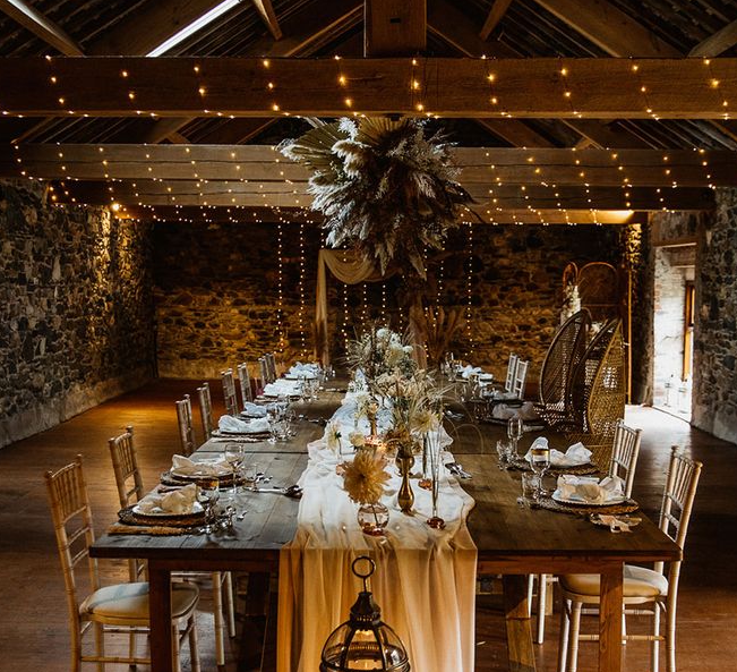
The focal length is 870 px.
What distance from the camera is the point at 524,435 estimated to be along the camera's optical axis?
481 cm

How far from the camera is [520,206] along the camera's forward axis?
10005mm

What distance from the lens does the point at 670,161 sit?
8.23 metres

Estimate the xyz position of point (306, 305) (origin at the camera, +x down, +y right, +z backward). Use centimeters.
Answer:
(-52, -106, -1484)

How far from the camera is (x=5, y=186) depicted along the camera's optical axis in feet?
29.4

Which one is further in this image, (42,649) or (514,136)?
(514,136)

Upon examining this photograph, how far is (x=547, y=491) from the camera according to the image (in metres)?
3.51

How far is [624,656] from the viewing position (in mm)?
3982

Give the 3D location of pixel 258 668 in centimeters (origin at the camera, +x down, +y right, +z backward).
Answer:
(130, -43, -342)

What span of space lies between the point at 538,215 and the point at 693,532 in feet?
21.6

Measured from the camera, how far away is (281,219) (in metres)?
12.0

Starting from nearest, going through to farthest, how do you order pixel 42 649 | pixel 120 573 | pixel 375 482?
1. pixel 375 482
2. pixel 42 649
3. pixel 120 573

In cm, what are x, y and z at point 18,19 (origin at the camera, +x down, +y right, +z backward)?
(-222, -246, -615)

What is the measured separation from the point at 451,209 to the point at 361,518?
282cm

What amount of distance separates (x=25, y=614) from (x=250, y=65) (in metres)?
3.20

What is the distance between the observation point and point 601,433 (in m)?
5.16

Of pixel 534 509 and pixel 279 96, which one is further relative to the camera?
pixel 279 96

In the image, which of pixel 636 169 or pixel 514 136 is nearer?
pixel 636 169

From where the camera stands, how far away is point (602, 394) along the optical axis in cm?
513

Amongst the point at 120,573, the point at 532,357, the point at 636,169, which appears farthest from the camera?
the point at 532,357

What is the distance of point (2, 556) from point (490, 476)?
10.5 feet

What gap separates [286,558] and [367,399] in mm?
1321

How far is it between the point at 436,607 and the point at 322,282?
1106 centimetres
